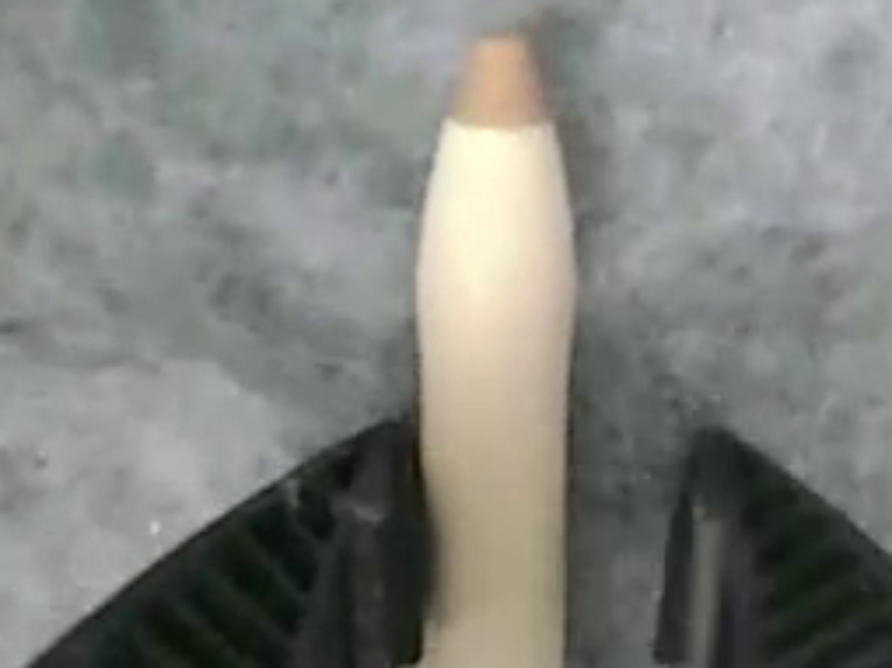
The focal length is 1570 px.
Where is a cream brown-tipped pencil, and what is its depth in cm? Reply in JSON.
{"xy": [494, 267], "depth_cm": 11.7}
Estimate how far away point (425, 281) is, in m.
0.120
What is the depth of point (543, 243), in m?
0.118
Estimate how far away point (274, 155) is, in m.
0.121
